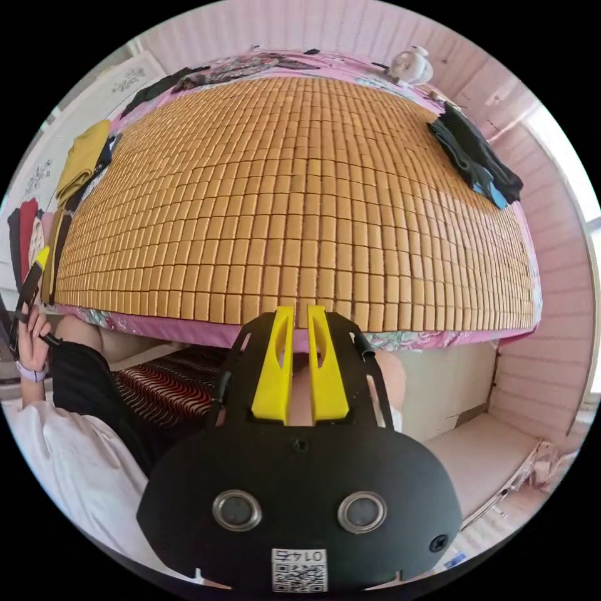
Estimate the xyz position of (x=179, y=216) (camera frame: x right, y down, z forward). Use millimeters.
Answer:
(-194, -143, 223)

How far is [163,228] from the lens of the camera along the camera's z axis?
0.22m

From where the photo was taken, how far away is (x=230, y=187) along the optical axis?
9.17 inches

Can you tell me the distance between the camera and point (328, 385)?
67 millimetres

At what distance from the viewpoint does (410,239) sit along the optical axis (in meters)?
0.23

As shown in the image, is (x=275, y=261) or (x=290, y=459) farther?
(x=275, y=261)

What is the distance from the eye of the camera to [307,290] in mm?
222

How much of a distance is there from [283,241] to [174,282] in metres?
0.17

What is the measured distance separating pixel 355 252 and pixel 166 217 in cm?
30.8

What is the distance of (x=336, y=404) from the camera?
60mm

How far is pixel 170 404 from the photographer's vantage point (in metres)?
0.25

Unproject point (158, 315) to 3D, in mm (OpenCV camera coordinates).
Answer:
(-212, 15, 211)

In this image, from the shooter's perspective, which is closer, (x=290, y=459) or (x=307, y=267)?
(x=290, y=459)

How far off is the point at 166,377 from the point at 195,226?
34.0 centimetres

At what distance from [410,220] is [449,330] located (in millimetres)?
193

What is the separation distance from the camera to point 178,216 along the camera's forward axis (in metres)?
0.22

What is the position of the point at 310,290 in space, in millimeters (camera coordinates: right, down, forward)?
(13, -19, 222)

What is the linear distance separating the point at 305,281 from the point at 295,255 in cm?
3.8

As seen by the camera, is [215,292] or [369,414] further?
[215,292]

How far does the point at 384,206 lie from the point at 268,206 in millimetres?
177

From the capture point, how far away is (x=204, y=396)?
0.32 metres
